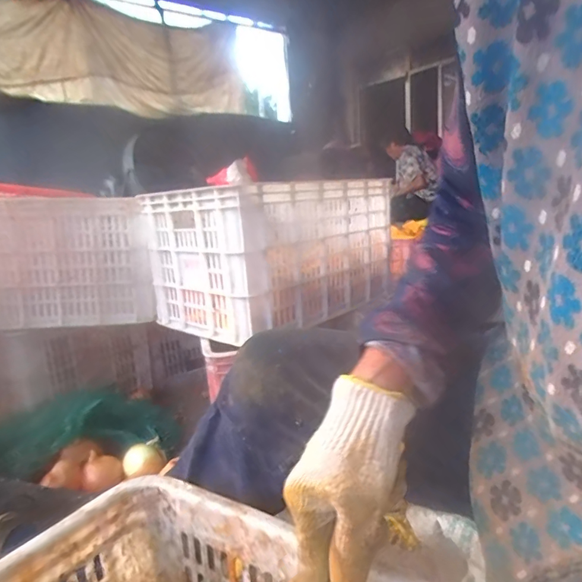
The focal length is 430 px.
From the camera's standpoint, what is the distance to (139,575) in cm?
43.5

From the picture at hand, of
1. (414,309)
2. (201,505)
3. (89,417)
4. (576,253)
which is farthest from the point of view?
(89,417)

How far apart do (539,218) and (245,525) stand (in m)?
0.325

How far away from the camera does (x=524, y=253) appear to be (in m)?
0.218

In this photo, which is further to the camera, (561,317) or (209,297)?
(209,297)

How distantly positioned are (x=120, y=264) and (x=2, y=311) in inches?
11.86

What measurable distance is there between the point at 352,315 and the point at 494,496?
0.699 meters

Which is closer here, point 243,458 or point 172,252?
point 243,458

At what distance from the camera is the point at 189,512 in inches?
15.88

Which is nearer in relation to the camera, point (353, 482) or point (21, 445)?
point (353, 482)

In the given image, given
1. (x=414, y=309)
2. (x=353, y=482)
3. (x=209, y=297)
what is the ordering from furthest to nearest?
(x=209, y=297) → (x=414, y=309) → (x=353, y=482)

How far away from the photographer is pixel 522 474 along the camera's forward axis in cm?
28.9

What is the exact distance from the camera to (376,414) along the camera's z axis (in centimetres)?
27.7

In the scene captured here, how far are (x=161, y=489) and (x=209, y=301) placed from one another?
1.506 feet

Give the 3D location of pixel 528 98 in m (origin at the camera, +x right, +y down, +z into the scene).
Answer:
(0.106, -0.086, 0.191)

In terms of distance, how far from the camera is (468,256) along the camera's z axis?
0.320 m

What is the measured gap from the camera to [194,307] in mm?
887

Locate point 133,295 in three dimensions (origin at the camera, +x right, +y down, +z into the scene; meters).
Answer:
(-0.380, 0.011, 1.039)

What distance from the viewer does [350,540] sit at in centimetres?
26.2

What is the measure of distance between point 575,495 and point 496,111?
0.761ft

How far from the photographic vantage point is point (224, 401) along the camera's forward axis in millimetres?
458

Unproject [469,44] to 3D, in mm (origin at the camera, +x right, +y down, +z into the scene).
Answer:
(87, -121, 210)

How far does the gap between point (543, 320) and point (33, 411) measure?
1.072m
